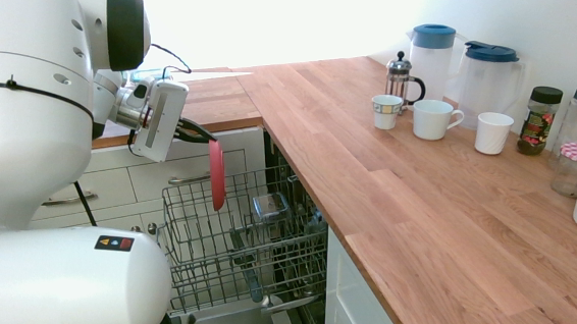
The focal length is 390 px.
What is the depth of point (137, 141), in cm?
95.2
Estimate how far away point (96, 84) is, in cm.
79.1
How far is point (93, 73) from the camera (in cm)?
78.9
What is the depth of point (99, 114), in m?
0.799
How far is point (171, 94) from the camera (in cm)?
91.5
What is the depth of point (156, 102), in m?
0.920
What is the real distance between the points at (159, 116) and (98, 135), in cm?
16.0
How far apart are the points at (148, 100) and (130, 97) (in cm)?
3.6
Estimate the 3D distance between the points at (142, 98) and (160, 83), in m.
0.054
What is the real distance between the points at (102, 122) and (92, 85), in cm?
7.5
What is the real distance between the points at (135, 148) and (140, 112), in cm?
10.1
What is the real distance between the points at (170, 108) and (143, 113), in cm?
6.2
